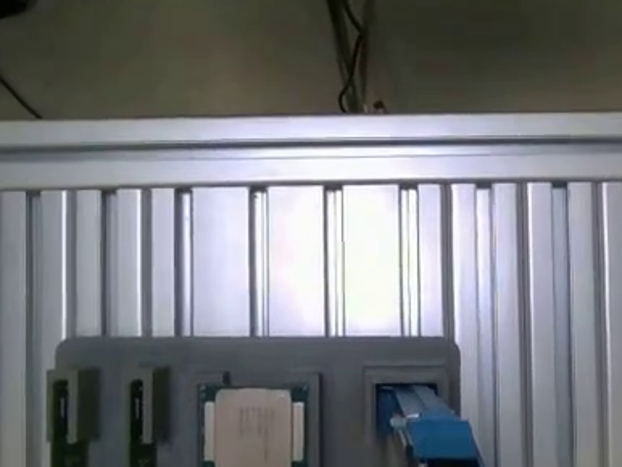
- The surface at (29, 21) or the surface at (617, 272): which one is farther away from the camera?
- The surface at (29, 21)
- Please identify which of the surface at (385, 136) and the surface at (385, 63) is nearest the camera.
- The surface at (385, 136)
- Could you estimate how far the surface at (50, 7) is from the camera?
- Approx. 131.0 cm
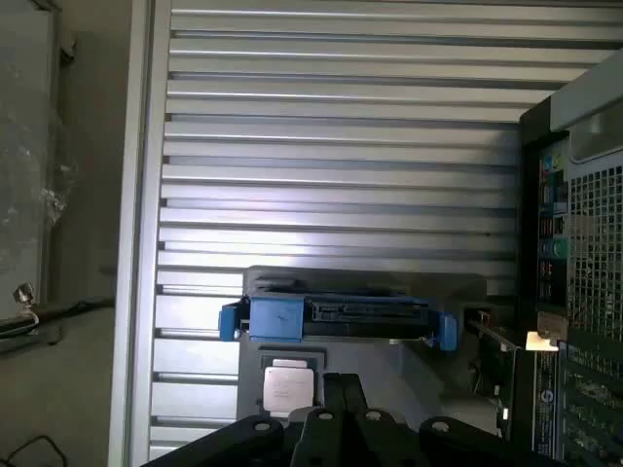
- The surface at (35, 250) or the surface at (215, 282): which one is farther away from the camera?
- The surface at (35, 250)
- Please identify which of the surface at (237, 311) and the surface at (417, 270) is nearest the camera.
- The surface at (237, 311)
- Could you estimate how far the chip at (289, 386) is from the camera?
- Approx. 32.1 cm
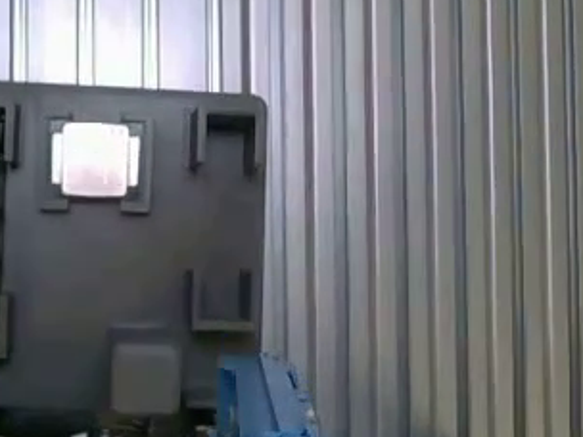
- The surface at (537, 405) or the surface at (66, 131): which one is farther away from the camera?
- The surface at (537, 405)
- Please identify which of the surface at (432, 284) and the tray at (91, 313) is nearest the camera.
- The tray at (91, 313)
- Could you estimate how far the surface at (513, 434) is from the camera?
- Approx. 50.9 cm
